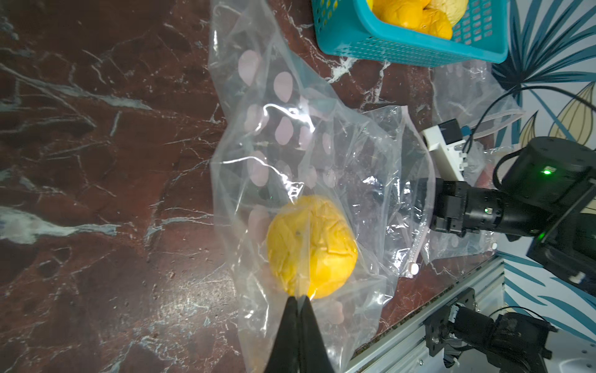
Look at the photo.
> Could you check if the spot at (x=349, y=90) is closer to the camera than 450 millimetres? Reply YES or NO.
YES
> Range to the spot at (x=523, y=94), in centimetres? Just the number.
55.9
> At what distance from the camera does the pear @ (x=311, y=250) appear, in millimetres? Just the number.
114
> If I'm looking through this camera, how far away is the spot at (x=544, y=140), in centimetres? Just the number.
24.9
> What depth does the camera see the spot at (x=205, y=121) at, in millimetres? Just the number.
215
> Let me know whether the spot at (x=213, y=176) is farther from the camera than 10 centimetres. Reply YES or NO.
YES
